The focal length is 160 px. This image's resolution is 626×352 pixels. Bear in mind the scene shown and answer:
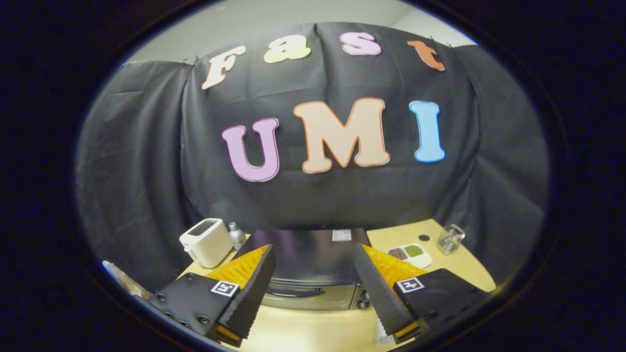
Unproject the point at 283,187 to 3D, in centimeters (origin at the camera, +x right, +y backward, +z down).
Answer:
(-12.9, -69.2, 5.5)

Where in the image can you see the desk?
(317, 335)

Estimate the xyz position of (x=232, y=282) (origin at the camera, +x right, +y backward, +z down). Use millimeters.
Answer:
(-49, -68, 73)

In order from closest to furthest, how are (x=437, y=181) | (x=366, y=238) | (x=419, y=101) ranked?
(x=366, y=238) → (x=419, y=101) → (x=437, y=181)

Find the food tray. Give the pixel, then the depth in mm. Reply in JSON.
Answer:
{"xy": [410, 255], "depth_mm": 441}

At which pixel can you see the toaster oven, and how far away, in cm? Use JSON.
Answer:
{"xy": [312, 276], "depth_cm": 25.0}

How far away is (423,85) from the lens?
0.505 meters

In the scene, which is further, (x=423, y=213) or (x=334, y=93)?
(x=423, y=213)

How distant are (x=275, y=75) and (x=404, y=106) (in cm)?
57.4

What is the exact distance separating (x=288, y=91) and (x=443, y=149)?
2.463 ft

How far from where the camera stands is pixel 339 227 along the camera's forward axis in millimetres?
701

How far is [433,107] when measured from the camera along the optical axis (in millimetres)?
524

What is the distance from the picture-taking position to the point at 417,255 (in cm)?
42.9

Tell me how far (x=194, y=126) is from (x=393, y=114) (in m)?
0.970

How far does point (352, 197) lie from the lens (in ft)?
2.175

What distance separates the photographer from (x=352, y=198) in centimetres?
66.3

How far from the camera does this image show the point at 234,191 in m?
0.733

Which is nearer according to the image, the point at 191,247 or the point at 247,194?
the point at 191,247

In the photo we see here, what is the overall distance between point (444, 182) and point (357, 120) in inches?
21.64

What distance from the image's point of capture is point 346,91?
560mm
